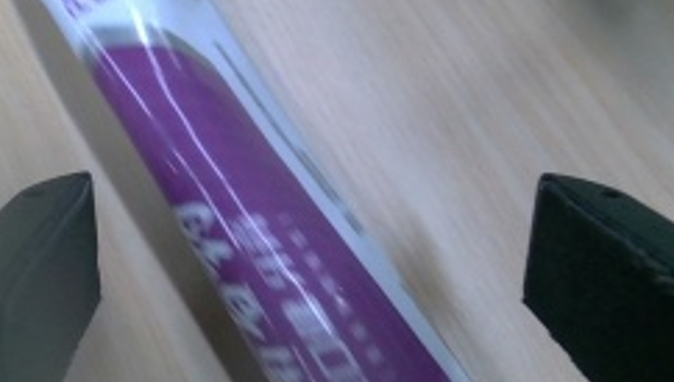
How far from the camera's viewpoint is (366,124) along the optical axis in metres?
0.138

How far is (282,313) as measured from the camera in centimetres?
10.2

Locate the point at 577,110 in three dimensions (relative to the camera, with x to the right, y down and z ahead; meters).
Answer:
(0.055, -0.019, 0.149)

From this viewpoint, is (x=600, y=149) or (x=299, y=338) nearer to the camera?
(x=299, y=338)

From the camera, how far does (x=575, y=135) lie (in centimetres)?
14.8

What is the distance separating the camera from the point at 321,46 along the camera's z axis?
0.140 meters

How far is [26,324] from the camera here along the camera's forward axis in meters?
0.066

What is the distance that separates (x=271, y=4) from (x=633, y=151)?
0.091m

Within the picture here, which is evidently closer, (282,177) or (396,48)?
(282,177)

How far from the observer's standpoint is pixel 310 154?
0.134m

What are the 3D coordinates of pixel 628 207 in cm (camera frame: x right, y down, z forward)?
(3.9, 0.2, 8.7)

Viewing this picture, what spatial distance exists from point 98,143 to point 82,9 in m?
0.030

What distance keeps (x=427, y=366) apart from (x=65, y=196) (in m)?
0.065

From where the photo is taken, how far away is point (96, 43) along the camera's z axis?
107mm

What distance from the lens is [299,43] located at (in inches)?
5.48

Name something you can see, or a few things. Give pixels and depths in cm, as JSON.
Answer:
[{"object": "tube", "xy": [254, 241], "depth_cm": 10.3}]

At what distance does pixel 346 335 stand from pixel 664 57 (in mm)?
110

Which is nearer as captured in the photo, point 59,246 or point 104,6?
point 59,246
